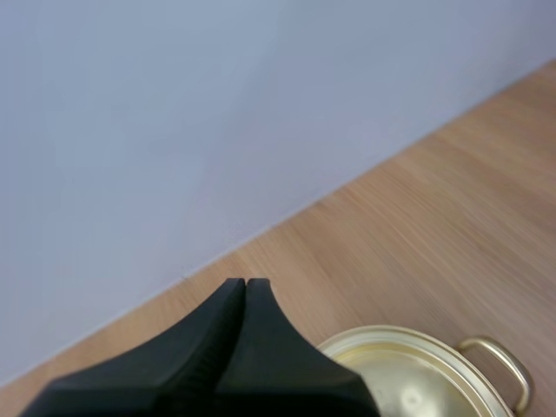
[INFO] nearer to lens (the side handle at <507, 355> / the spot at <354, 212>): The side handle at <507, 355>.
